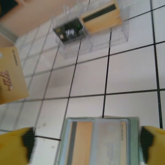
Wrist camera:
Query: how far is the tan card at x=3, y=77 away from the gripper tips
(a) 0.18 meters
(b) 0.08 meters
(c) 0.80 meters
(d) 0.38 meters
Result: a
